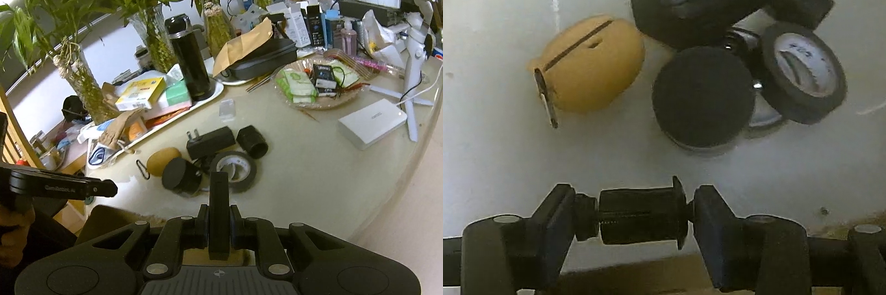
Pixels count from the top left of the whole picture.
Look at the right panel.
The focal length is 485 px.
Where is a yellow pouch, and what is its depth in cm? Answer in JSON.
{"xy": [592, 72], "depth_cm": 27.5}
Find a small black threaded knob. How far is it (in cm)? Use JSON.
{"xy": [637, 215], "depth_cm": 15.4}
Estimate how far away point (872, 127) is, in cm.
32.6
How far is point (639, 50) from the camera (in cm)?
29.3
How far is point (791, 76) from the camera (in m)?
0.311
